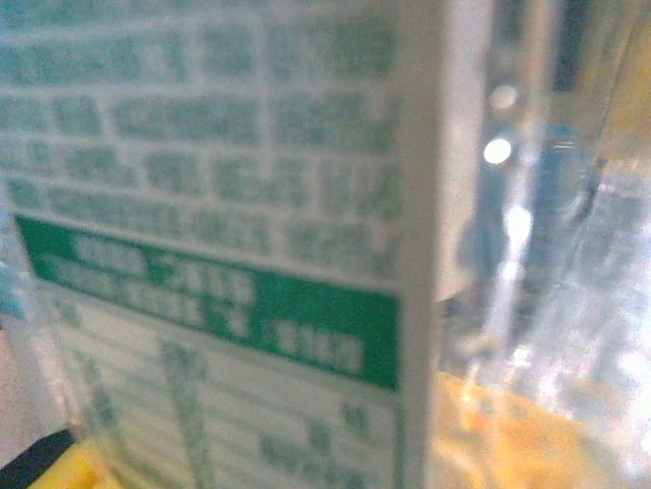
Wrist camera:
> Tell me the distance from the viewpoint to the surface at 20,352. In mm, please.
354mm
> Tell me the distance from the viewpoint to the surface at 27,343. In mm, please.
345mm
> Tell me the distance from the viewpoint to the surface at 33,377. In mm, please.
368mm
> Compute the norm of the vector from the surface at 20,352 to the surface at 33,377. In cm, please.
3cm
